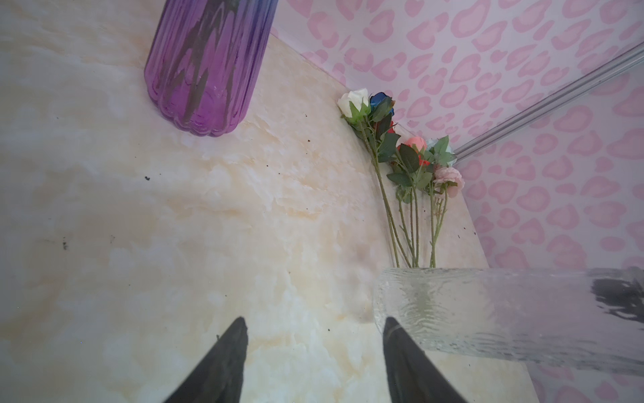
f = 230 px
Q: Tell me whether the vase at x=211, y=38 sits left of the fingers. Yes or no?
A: yes
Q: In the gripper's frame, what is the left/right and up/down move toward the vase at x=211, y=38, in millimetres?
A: Shift 83 millimetres left and 117 millimetres up.
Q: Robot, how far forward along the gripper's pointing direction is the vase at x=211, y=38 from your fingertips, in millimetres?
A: 166 millimetres more.
